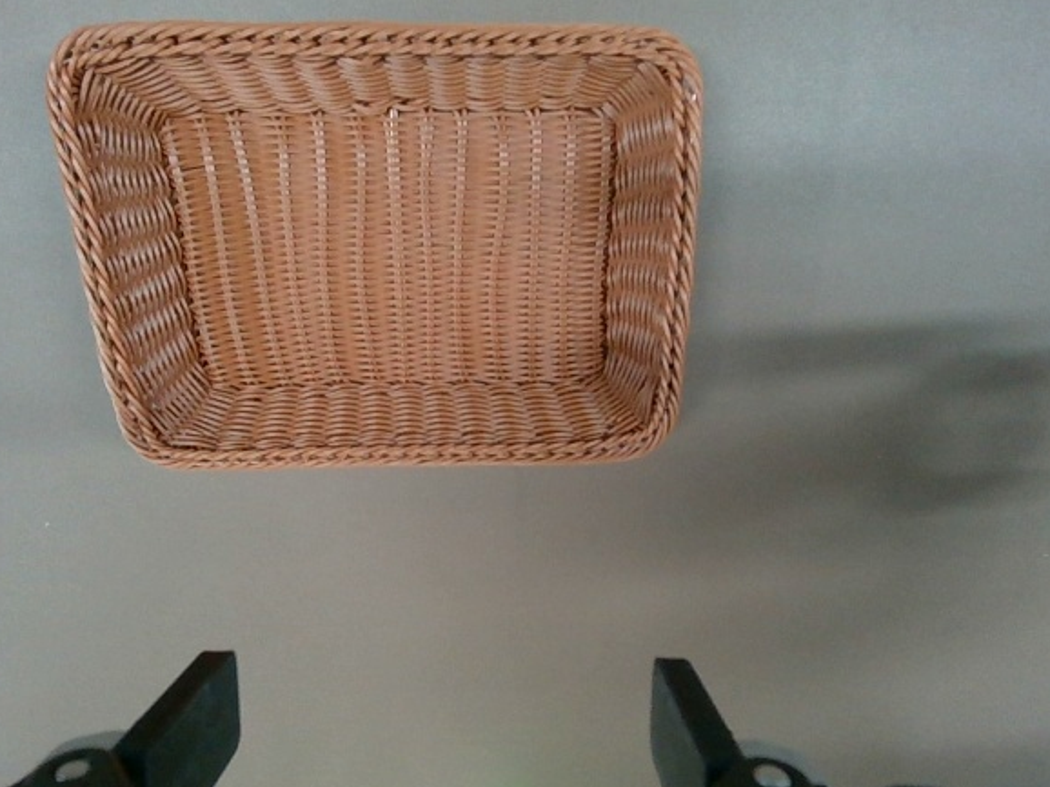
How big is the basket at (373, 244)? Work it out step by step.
Actual span ≈ 34.3 cm
Opposite edges: (77, 245), (693, 245)
Span in pixels = 693 - 77 = 616 px
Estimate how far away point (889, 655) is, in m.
0.596
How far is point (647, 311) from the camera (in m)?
0.434
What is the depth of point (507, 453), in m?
0.443
